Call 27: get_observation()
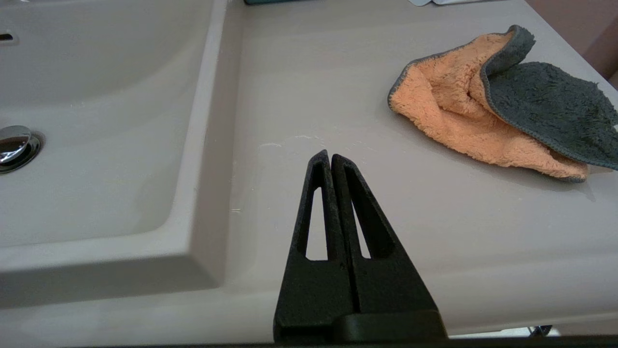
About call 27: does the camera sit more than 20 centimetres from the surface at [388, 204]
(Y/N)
Y
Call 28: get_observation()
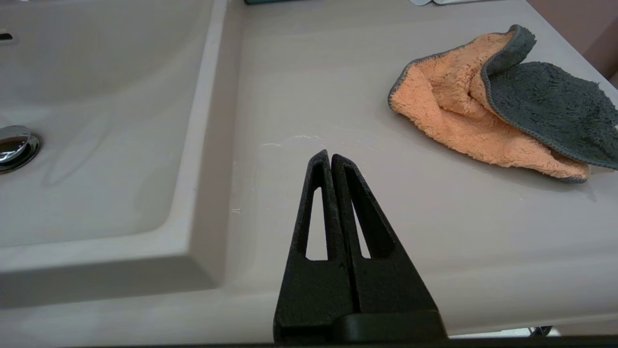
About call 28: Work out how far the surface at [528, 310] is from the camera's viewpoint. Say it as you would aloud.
twenty centimetres
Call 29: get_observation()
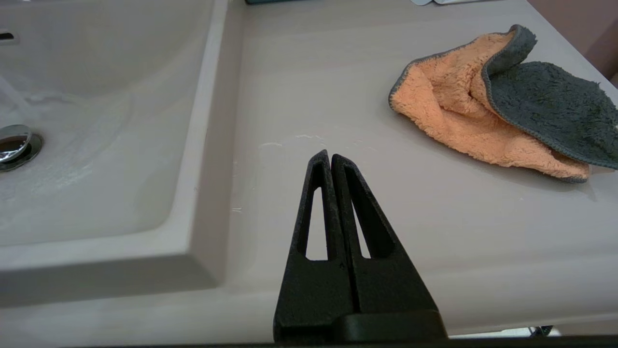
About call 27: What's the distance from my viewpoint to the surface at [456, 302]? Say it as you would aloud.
twenty centimetres
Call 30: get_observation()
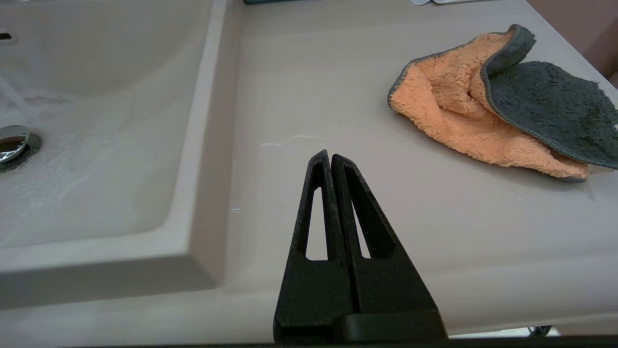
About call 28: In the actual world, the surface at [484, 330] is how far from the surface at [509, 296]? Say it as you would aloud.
three centimetres
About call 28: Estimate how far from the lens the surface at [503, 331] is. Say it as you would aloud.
twenty centimetres
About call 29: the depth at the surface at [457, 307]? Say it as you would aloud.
twenty centimetres
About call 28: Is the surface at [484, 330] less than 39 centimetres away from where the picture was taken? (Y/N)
Y
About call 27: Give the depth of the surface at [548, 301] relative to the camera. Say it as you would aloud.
twenty centimetres
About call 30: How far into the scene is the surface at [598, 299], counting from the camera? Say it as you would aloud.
twenty centimetres
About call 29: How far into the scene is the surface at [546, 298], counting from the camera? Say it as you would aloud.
twenty centimetres
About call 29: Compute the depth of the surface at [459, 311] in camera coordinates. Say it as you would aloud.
twenty centimetres
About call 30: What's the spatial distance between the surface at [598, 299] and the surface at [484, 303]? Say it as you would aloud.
seven centimetres
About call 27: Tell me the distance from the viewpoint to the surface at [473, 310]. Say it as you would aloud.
twenty centimetres
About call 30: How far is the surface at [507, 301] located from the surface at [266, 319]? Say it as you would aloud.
sixteen centimetres
